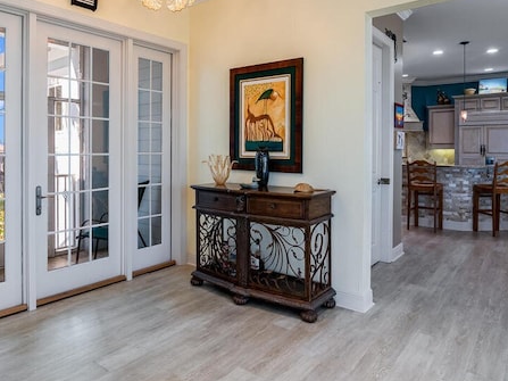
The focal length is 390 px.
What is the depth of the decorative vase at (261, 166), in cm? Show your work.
Edge pixels: (262, 147), (262, 190)
Actual span: about 38.7 cm
Span in pixels = 190 - 147 = 43 px
Distance from the camera = focal length * actual span / span in pixels = 390 * 38.7 / 43 = 351.0 cm
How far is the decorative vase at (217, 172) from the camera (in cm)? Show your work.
Edge pixels: (217, 154), (217, 186)
Actual span: about 30.9 cm
Span in pixels = 186 - 154 = 32 px
Distance from the camera = focal length * actual span / span in pixels = 390 * 30.9 / 32 = 376.6 cm
